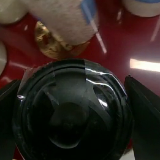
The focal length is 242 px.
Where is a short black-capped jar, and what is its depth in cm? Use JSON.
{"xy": [72, 127], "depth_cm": 11.1}
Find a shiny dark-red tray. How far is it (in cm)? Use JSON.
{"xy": [154, 51], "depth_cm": 26.9}
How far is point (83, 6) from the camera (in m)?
0.204
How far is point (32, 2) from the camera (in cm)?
16.7
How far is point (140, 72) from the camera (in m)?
0.266
